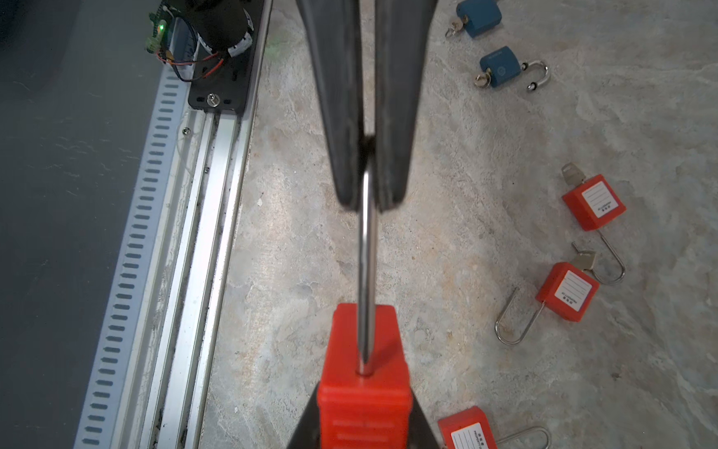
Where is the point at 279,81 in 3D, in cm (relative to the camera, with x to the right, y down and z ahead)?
(-10.6, -17.4, 37.3)

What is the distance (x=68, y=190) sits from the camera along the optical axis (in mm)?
343

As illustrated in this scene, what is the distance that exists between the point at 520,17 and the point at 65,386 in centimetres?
69.1

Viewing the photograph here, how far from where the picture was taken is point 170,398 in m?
0.293

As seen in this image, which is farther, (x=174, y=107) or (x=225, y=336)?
(x=174, y=107)

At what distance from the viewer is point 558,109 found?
0.354 metres

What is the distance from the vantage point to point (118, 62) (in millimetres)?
380

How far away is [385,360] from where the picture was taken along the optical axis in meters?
0.066

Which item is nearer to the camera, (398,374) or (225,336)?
(398,374)

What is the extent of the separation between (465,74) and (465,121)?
0.062 metres

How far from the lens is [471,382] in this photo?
29.1cm

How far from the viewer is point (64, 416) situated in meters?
0.289

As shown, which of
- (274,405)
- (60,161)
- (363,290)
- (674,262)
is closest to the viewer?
(363,290)

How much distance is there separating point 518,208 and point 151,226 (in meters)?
0.437

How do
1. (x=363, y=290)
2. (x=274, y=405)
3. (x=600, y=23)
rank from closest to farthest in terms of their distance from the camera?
(x=363, y=290) → (x=274, y=405) → (x=600, y=23)

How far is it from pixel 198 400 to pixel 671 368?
1.661ft

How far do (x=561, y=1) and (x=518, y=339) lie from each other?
1.349 ft

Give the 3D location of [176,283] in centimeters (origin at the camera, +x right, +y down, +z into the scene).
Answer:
(-21.3, 6.5, 31.8)

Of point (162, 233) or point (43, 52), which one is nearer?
point (162, 233)

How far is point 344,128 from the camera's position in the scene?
5.2cm

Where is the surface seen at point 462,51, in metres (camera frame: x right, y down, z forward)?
(0.134, -0.208, 0.374)

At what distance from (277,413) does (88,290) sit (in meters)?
0.260

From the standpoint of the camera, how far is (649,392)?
28.5 centimetres
